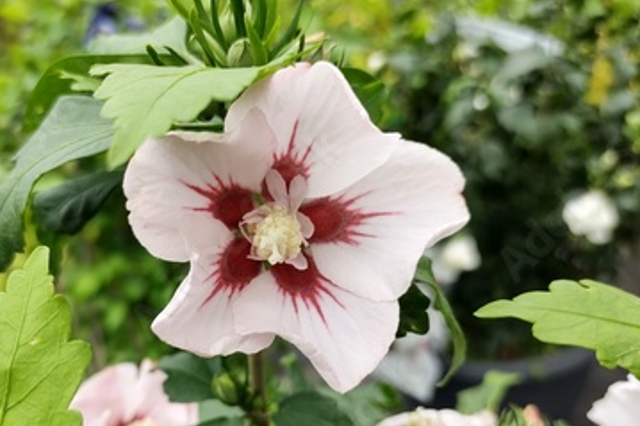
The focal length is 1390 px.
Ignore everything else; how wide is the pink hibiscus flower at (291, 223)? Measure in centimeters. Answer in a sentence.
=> It's about 9.0 centimetres across.
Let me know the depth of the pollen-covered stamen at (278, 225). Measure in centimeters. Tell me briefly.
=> 38.6 centimetres, roughly.
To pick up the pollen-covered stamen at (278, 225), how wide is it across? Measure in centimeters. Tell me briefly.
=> 2.0 centimetres
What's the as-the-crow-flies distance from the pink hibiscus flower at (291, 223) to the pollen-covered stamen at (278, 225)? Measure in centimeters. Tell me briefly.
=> ~0.4 centimetres
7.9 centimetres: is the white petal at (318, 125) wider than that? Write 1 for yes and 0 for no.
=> 0
